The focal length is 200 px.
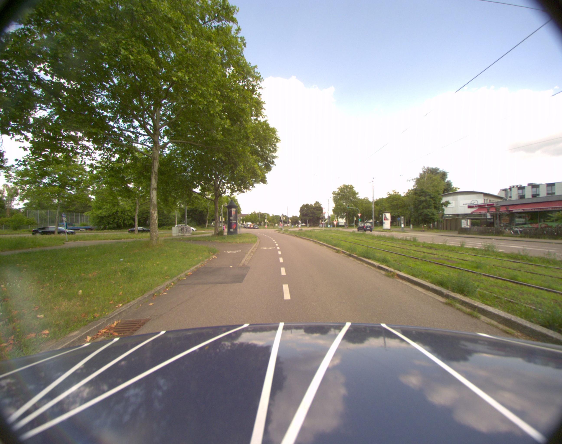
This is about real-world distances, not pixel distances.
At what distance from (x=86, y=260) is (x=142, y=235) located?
22262 mm

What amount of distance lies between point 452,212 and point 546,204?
37484 millimetres

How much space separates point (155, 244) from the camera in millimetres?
10796

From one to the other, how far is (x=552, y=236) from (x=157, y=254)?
101ft

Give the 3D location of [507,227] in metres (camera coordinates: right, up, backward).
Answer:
(28.90, -0.36, -25.30)

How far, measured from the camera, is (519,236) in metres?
19.8

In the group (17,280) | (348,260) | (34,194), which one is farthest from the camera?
(34,194)

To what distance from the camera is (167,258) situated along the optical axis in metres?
8.34

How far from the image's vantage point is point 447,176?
56786mm

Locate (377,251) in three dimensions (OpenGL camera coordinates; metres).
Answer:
(5.37, -1.51, -11.09)

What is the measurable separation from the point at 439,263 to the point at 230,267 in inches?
313

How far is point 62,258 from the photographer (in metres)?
8.52

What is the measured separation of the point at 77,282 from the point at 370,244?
15.2 m

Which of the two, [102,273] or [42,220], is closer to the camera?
[102,273]

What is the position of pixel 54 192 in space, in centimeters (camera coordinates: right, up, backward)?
(-3004, 417, -2607)

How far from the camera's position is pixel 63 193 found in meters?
27.7

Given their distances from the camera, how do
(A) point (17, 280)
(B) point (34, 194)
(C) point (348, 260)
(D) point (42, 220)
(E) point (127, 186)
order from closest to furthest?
(A) point (17, 280), (C) point (348, 260), (E) point (127, 186), (B) point (34, 194), (D) point (42, 220)

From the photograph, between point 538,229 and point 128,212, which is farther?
point 128,212

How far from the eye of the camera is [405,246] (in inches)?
521

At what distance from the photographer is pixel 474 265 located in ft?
23.3

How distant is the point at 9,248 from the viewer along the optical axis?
38.3 feet

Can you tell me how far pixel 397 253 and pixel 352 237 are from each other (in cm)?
1055

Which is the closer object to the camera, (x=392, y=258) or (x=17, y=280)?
(x=17, y=280)
